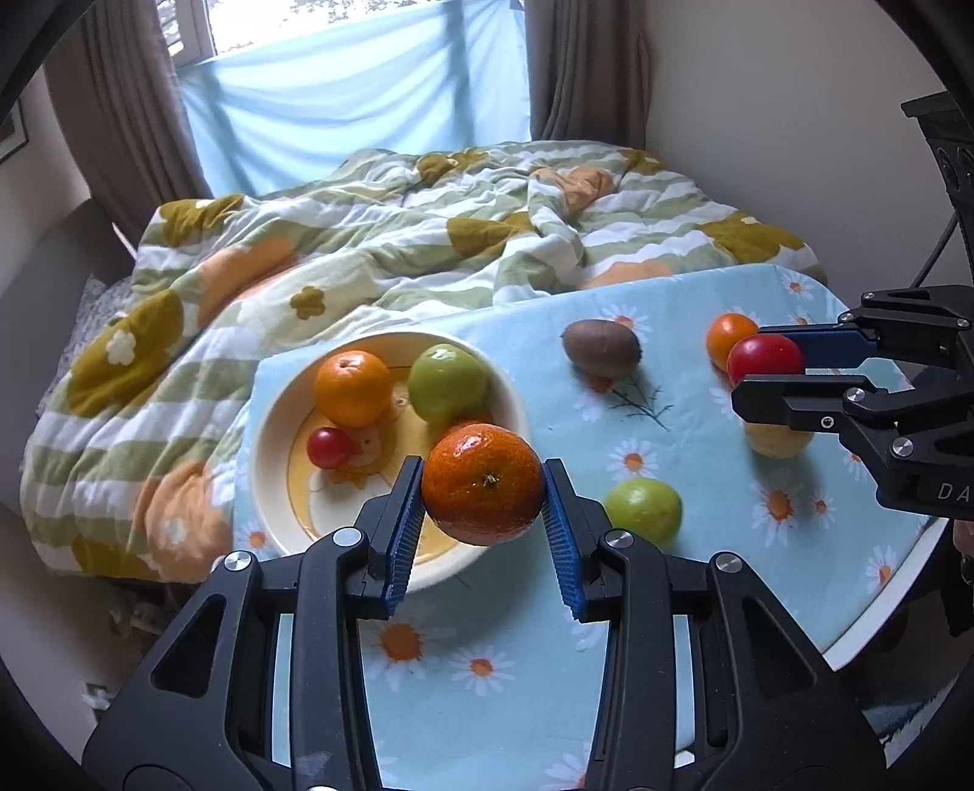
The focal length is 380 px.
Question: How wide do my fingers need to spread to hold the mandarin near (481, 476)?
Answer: 1.4in

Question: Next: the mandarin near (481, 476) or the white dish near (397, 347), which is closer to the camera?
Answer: The mandarin

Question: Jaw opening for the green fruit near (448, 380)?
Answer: 2.1in

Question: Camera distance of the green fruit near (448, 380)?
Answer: 9.5in

